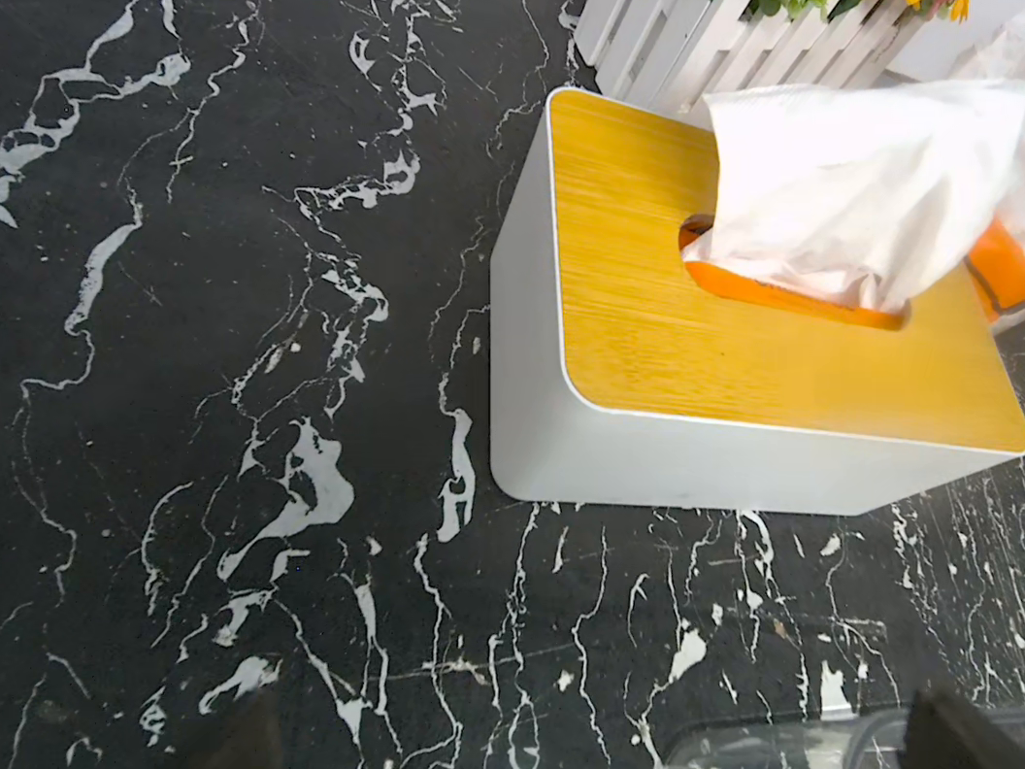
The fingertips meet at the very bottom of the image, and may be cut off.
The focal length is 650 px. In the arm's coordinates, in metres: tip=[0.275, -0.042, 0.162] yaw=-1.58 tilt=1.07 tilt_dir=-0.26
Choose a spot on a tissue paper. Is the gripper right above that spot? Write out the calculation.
Tissue paper: at (866, 182)
Where the gripper would land: (411, 757)
Offset right in the picture: about 0.112 m
Offset up in the picture: about 0.165 m
Picture right, in the arm's axes = (cos(yaw), sin(yaw)) = (cos(-1.58), sin(-1.58)) = (-0.009, -1.000)
Picture up, in the arm's axes = (-sin(yaw), cos(yaw)) = (1.000, -0.009)
Move = offset right * picture right + offset up * picture up = 0.112 * (-0.009, -1.000) + 0.165 * (1.000, -0.009) = (0.164, -0.113) m
New position = tip + move = (0.275, -0.042) + (0.164, -0.113) = (0.439, -0.155) m
Distance to move = sqrt(0.164^2 + (-0.113)^2) = 0.199 m
Lined up (within 0.02 m)? 0.199 >= 0.02, so no
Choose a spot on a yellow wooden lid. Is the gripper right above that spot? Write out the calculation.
Yellow wooden lid: at (665, 348)
Where the gripper would land: (411, 757)
Offset right in the picture: about 0.048 m
Offset up in the picture: about 0.105 m
Picture right, in the arm's axes = (cos(yaw), sin(yaw)) = (cos(-1.58), sin(-1.58)) = (-0.009, -1.000)
Picture up, in the arm's axes = (-sin(yaw), cos(yaw)) = (1.000, -0.009)
Move = offset right * picture right + offset up * picture up = 0.048 * (-0.009, -1.000) + 0.105 * (1.000, -0.009) = (0.105, -0.049) m
New position = tip + move = (0.275, -0.042) + (0.105, -0.049) = (0.380, -0.091) m
Distance to move = sqrt(0.105^2 + (-0.049)^2) = 0.116 m
Lined up (within 0.02 m)? 0.116 >= 0.02, so no
